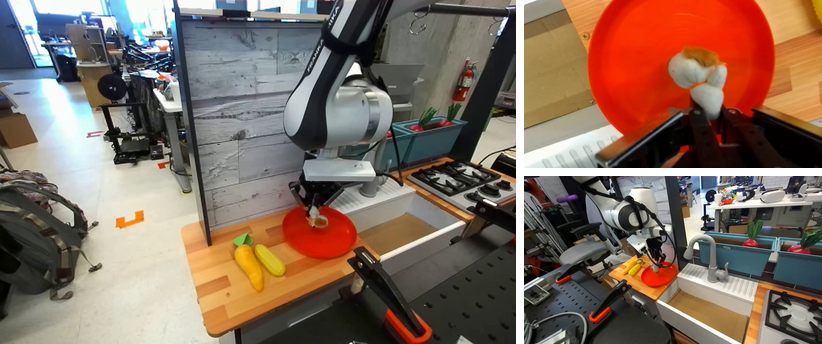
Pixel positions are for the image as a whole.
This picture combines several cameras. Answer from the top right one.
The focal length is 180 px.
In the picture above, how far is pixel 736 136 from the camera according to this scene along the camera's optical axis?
0.101m

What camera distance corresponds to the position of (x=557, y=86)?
306mm

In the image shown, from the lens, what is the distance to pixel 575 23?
0.626 ft

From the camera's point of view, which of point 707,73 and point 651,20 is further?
point 651,20

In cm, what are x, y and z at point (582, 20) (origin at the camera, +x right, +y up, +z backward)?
(-9.4, 6.6, -19.0)

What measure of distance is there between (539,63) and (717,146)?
31.6 centimetres

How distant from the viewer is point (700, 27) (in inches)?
7.42

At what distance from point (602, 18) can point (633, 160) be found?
137 millimetres

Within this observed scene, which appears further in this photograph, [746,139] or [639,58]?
[639,58]

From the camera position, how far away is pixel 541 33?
272 mm

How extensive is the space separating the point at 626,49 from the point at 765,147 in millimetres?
158

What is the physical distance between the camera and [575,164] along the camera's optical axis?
237 millimetres

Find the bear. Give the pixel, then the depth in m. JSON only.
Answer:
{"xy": [701, 75], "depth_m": 0.147}

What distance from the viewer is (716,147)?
3.36 inches

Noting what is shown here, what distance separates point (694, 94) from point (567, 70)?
244mm

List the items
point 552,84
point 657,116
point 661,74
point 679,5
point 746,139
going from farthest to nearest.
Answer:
1. point 552,84
2. point 661,74
3. point 679,5
4. point 657,116
5. point 746,139

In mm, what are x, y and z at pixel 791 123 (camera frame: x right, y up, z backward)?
(71, -24, -107)

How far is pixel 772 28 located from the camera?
7.55 inches
